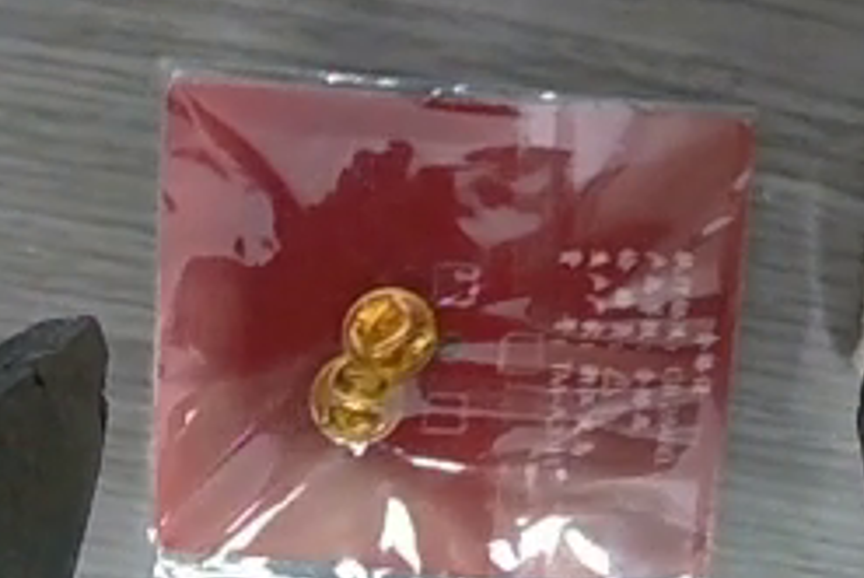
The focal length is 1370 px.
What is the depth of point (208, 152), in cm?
15.9
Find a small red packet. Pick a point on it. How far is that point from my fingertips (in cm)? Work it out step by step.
Where the fingertips would meet: pixel (476, 360), depth ≈ 14.9 cm
Small red packet: pixel (540, 492), depth ≈ 17.0 cm
Forward = object depth - fingertip depth = 17.0 - 14.9 = 2.1 cm
Right of the fingertips ≈ 0.8 cm
Down from the fingertips ≈ 1.9 cm
Straight-line distance = √(forward² + right² + down²) = √(2.1² + 0.8² + 1.9²) = 2.9 cm
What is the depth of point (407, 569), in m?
0.172
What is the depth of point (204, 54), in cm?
15.8
